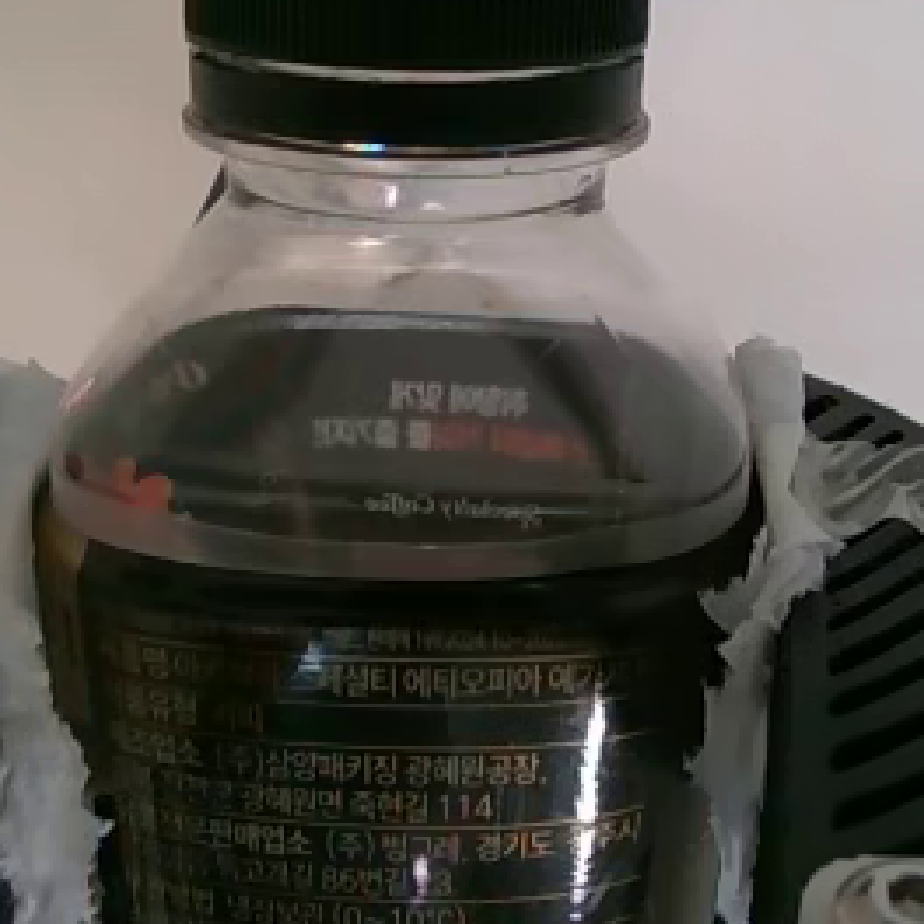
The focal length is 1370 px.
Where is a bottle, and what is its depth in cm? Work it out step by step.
Location: (376, 782)
Endpoints: (36, 563), (740, 563)
Size in the image = 740 - 36 = 704 px
Real size ≈ 5.2 cm
Distance from the camera = focal length · real size / size in the image = 1370 · 5.2 / 704 = 10.1 cm
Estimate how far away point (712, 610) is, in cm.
10.0
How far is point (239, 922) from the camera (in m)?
0.098
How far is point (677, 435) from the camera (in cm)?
10.1
